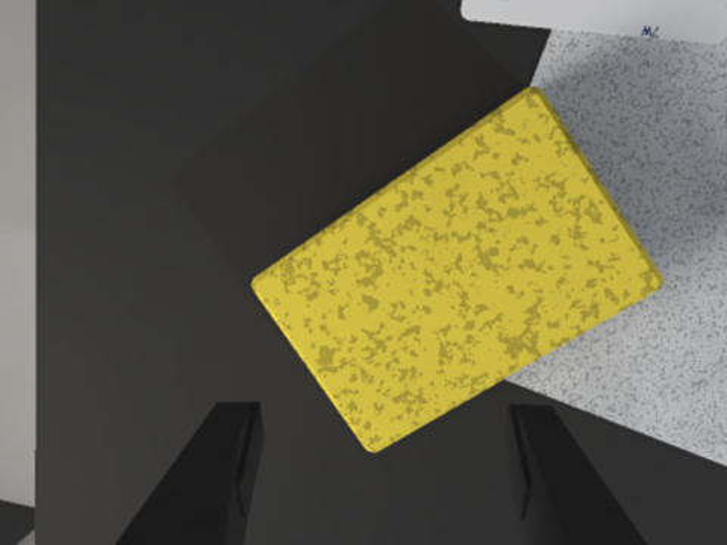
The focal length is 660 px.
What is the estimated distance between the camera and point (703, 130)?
0.705ft

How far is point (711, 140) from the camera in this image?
21.5cm

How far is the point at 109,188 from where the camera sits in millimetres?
263

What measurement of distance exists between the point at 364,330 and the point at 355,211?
0.130 ft

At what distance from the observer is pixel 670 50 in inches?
8.35

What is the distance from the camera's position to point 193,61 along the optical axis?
0.806 ft

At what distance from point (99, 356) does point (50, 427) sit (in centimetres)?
4.3

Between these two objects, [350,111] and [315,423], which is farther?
[315,423]

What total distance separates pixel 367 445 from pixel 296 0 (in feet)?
0.52

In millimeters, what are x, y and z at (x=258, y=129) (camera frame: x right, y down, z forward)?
(-39, -53, 246)

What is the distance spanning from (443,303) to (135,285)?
0.13 meters

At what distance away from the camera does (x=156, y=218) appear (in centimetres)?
26.2

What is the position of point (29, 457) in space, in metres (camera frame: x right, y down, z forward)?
(-0.735, 0.409, 1.474)

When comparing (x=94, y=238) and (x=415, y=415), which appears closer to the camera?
(x=415, y=415)

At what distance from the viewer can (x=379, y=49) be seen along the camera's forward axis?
0.759ft

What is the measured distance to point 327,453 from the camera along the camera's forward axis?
0.878ft
